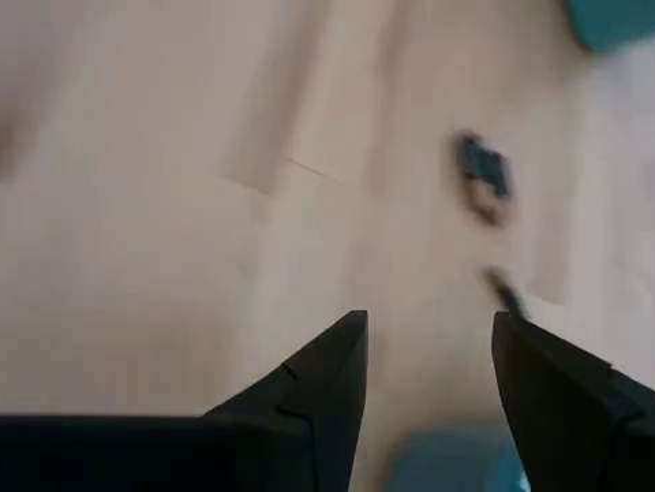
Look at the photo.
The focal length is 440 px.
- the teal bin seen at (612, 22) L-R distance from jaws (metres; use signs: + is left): -0.169
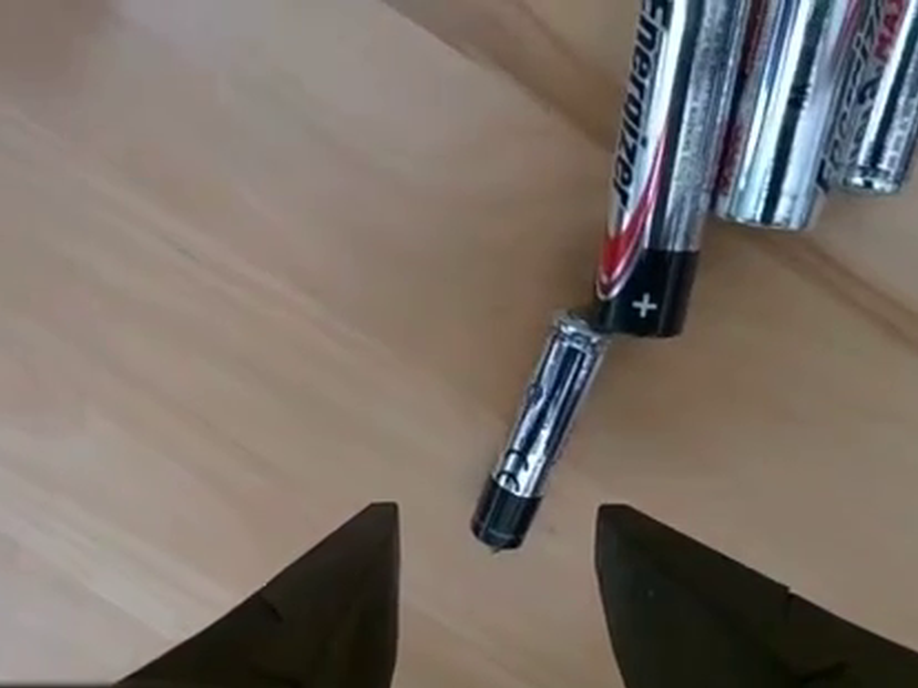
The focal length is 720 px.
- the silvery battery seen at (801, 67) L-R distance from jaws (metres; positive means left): -0.034
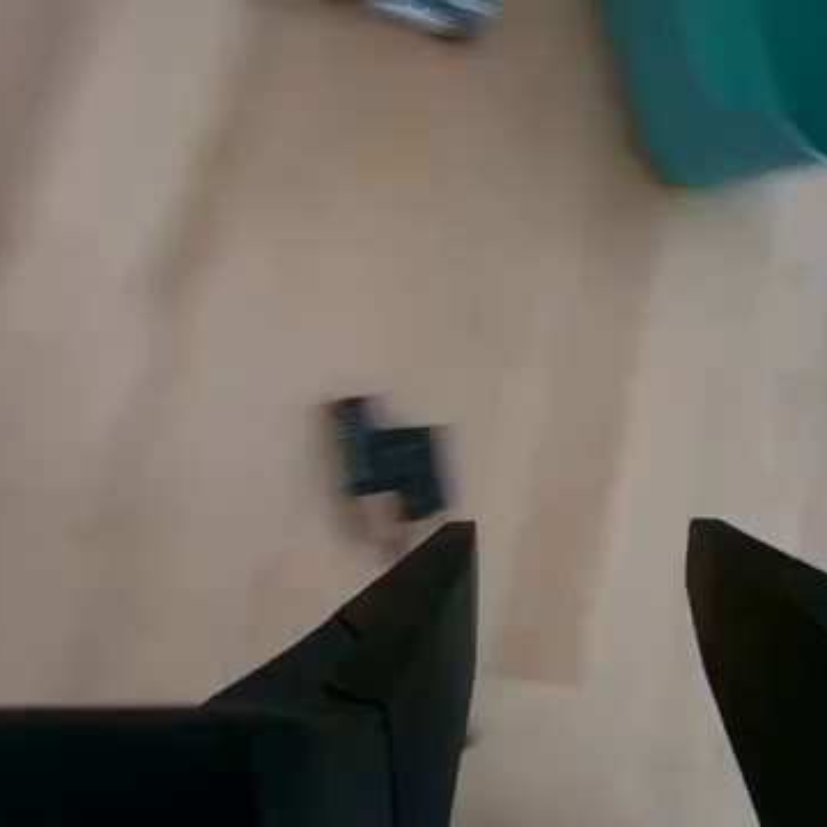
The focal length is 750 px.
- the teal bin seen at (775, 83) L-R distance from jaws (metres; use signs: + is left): -0.137
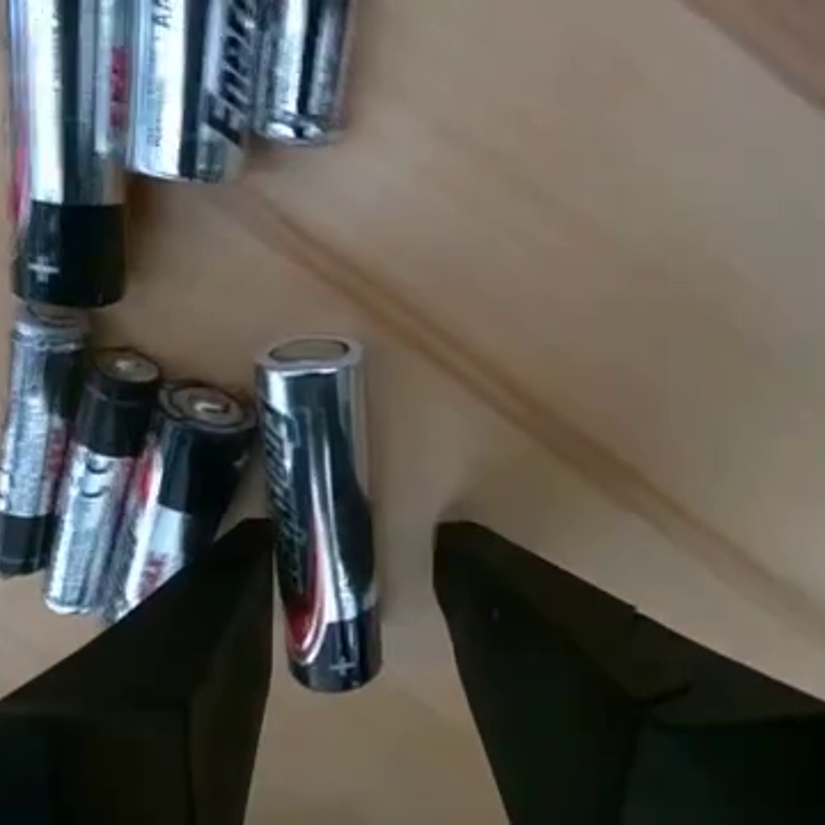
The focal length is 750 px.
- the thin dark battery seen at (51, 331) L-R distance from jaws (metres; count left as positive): 0.044
